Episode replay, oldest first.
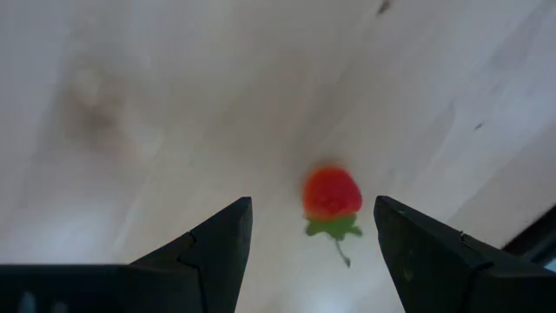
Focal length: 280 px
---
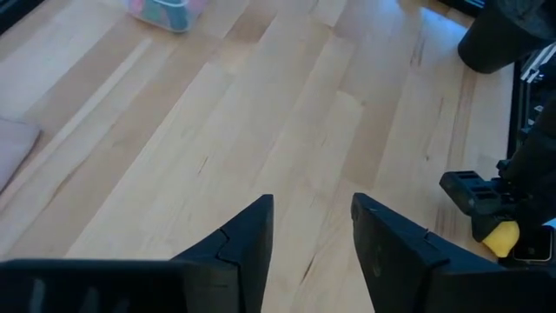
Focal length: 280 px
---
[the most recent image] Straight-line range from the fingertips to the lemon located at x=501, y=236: 356 mm.
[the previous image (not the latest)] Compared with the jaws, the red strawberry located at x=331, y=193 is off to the right.
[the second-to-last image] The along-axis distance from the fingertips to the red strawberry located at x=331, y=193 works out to 22 mm.
